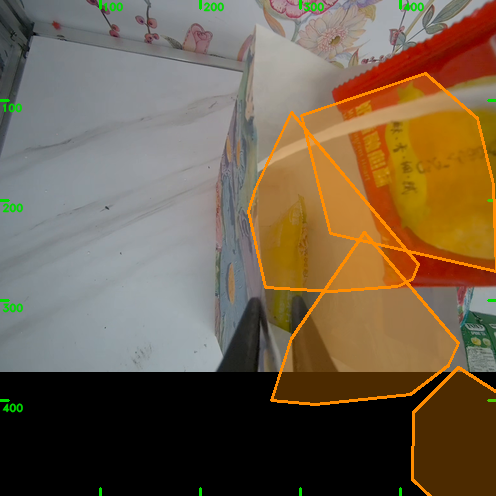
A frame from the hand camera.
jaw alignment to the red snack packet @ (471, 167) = Right: 2.6 inches / up: 2.4 inches.
